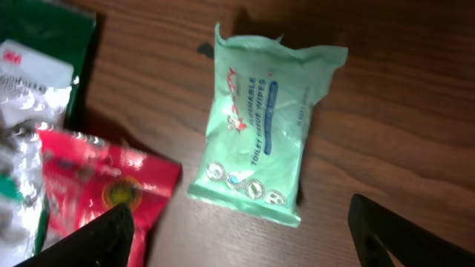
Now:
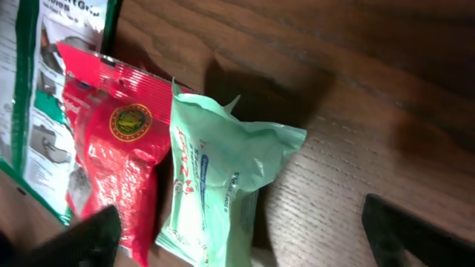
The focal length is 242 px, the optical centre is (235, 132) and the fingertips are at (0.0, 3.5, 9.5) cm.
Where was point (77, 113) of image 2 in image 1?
[65, 191]
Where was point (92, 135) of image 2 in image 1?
[84, 210]
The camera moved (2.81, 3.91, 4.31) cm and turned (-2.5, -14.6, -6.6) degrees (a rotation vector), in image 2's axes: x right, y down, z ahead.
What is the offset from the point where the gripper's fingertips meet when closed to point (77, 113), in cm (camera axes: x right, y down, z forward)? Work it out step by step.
In image 1: (65, 191)
Lens distortion: small
Without the rotation = (65, 191) rotated by (2.5, 14.6, 6.6) degrees = (141, 159)
Parallax in x = 141 - 77 = 64 px
Pixels from centre = 141 - 235 = -94 px
Depth = (focal length · move right - pixels from centre · move ahead) / parallax = (242 · 2.81 - (-94) · 4.31) / 64 = (680.02 - (-405.14)) / 64 = 1085.16 / 64 = 17.0 cm
Right of the camera ≈ -11.3 cm
Down from the camera ≈ -1.4 cm
Offset = (right, down, depth) - fingertips = (-11.3, -1.4, 17.0) - (0.0, 3.5, 9.5) = (-11.3, -4.9, 7.5) cm
Between the fingers? no
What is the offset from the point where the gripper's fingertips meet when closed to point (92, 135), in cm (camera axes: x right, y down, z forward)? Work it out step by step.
In image 1: (84, 210)
Lens distortion: small
Without the rotation = (84, 210) rotated by (2.5, 14.6, 6.6) degrees = (154, 178)
Parallax in x = 154 - 92 = 62 px
Pixels from centre = 154 - 235 = -81 px
Depth = (focal length · move right - pixels from centre · move ahead) / parallax = (242 · 2.81 - (-81) · 4.31) / 62 = (680.02 - (-349.11)) / 62 = 1029.13 / 62 = 16.6 cm
Right of the camera = (x - centre x) · depth / focal length = (92 - 235) · 16.6 / 242 = -9.8 cm
Down from the camera = (y - centre y) · depth / focal length = (135 - 132) · 16.6 / 242 = 0.2 cm
Offset = (right, down, depth) - fingertips = (-9.8, 0.2, 16.6) - (0.0, 3.5, 9.5) = (-9.8, -3.3, 7.1) cm
Between the fingers? no
